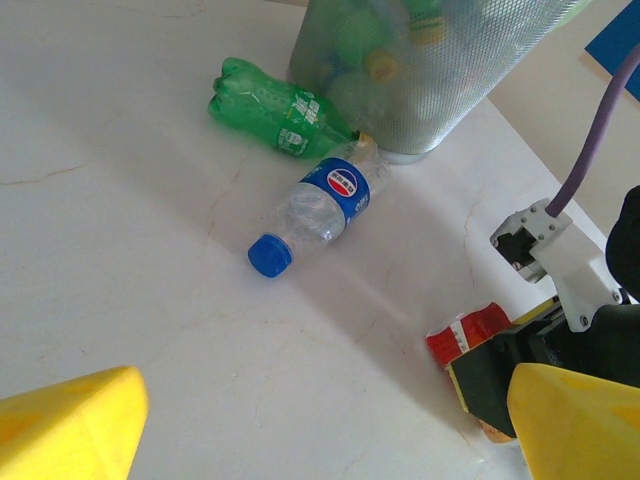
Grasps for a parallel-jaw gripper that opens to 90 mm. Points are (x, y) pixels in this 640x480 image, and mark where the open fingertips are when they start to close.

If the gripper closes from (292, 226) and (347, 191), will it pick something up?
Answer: No

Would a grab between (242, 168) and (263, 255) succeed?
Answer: No

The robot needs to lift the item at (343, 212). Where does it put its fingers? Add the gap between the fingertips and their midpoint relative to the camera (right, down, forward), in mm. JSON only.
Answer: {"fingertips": [[289, 179], [355, 236]], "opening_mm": 76, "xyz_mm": [2, -27, 336]}

